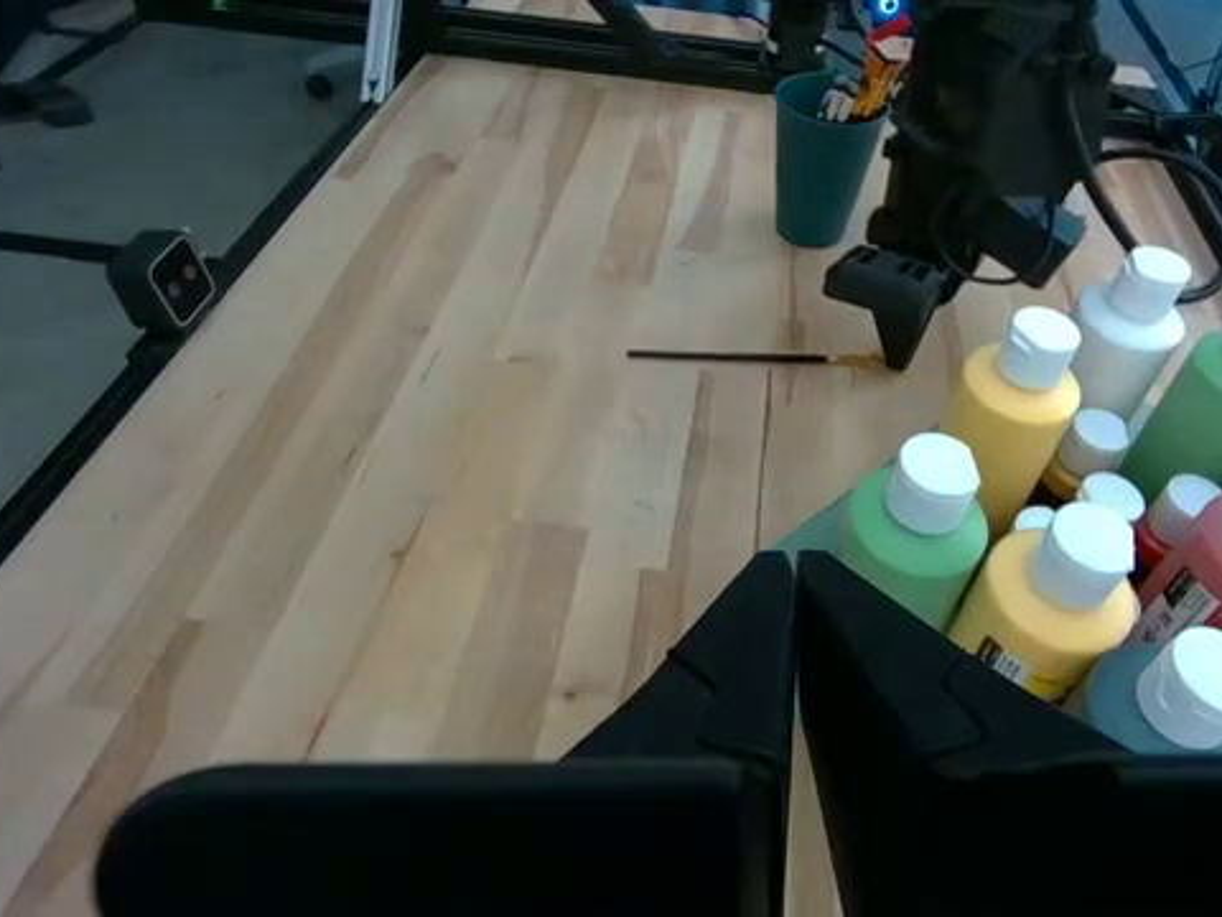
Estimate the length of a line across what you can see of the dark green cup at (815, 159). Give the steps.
Physical size ~ 6.4 cm
Opposite edges: (777, 159), (869, 159)
Apparent size = 869 - 777 = 92 px
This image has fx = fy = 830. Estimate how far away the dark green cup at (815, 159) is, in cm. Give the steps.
Distance from the camera = focal length * physical size / apparent size = 830 * 6.4 / 92 = 57.7 cm
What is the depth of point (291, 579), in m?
0.402
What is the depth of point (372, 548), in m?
0.418
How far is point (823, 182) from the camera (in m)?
0.581
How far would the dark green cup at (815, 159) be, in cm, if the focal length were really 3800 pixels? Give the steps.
Distance from the camera = focal length * physical size / apparent size = 3800 * 6.4 / 92 = 264.3 cm
